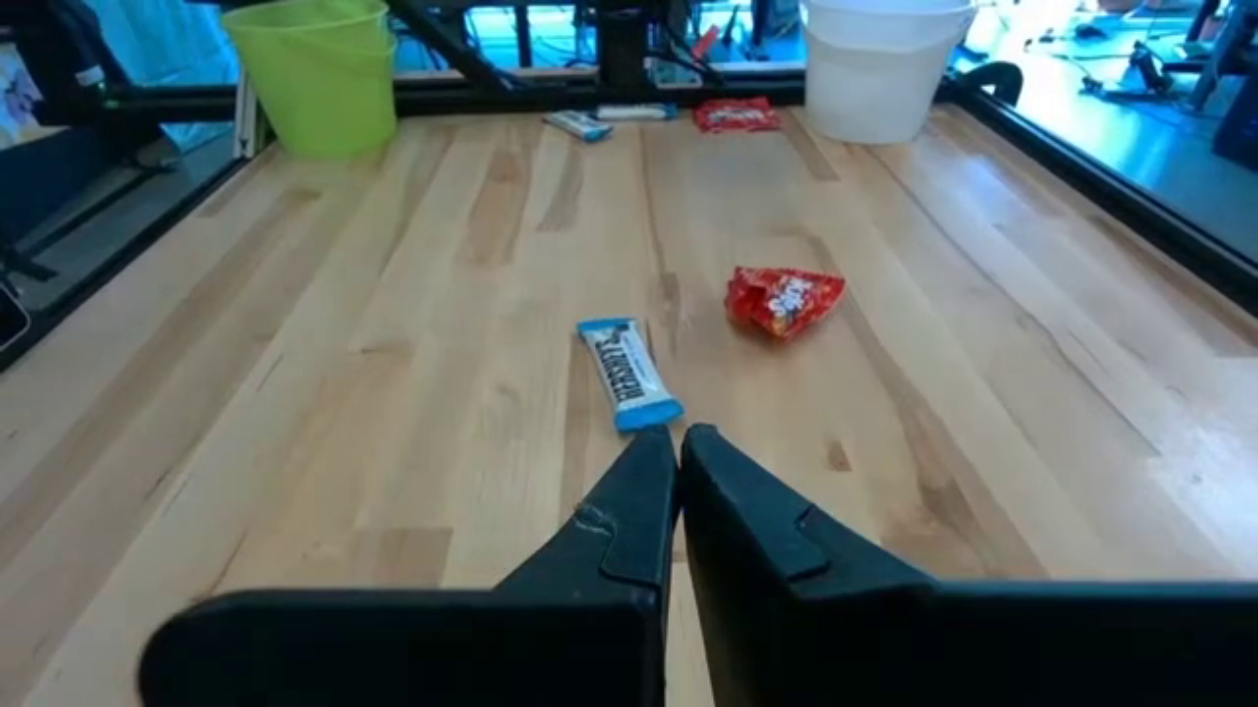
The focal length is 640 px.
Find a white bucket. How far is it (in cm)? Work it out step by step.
Pixel: (879, 42)
Opposite edges: (806, 71), (942, 71)
Apparent size = 942 - 806 = 136 px
Physical size ≈ 12.1 cm
Distance from the camera = focal length × physical size / apparent size = 640 × 12.1 / 136 = 56.9 cm
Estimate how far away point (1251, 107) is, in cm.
247.6
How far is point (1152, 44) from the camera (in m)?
3.128
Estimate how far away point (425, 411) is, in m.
0.331
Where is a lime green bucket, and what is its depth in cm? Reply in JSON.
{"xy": [317, 46], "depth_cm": 54.7}
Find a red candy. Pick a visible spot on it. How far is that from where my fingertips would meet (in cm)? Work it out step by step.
Where the fingertips would meet: pixel (684, 465), depth ≈ 10.9 cm
Red candy: pixel (779, 297), depth ≈ 37.1 cm
Forward = object depth - fingertip depth = 37.1 - 10.9 = 26.2 cm
Right of the fingertips ≈ 8.0 cm
Down from the fingertips ≈ -5.2 cm
Distance = √(forward² + right² + down²) = √(26.2² + 8.0² + (-5.2)²) = 27.9 cm
